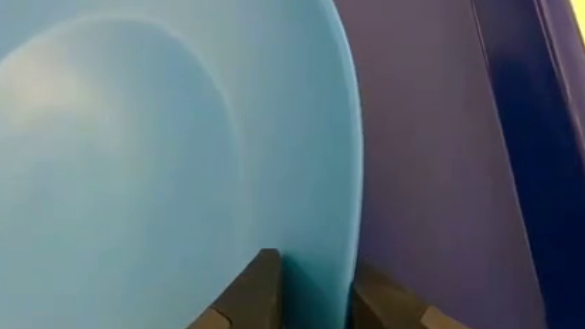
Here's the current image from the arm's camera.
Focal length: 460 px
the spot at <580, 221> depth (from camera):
5.0 inches
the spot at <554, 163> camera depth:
5.2 inches
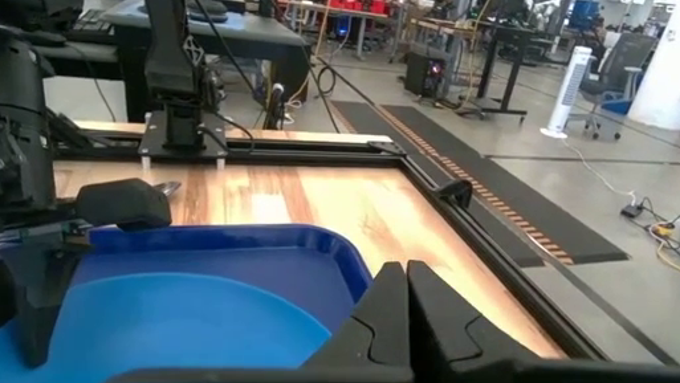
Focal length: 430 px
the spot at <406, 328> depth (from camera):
2.8 inches
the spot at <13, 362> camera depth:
10.2 inches
